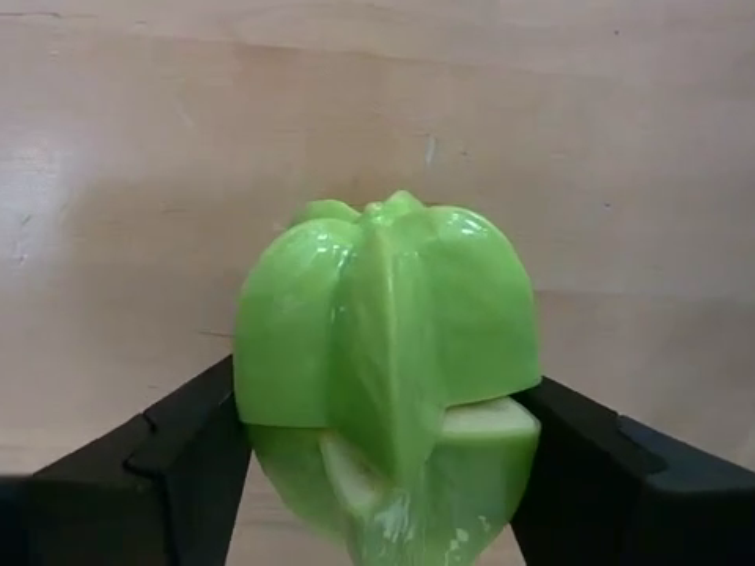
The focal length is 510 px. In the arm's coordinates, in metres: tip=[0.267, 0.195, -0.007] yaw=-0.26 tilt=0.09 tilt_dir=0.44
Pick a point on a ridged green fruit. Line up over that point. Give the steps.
Ridged green fruit: pixel (387, 370)
Going straight down, the gripper lands at: (374, 376)
Gap right in the picture ≈ -0.003 m
Gap up in the picture ≈ 0.017 m
Picture right, in the arm's axes = (cos(yaw), sin(yaw)) = (cos(-0.26), sin(-0.26)) = (0.966, -0.257)
Picture up, in the arm's axes = (-sin(yaw), cos(yaw)) = (0.257, 0.966)
Move = gap right × picture right + gap up × picture up = -0.003 × (0.966, -0.257) + 0.017 × (0.257, 0.966) = (0.001, 0.017) m
New position = tip + move = (0.267, 0.195) + (0.001, 0.017) = (0.268, 0.212) m
Length of the move = √(0.001² + 0.017²) = 0.017 m
Already lined up (within 0.02 m)? 0.017 < 0.02, so yes
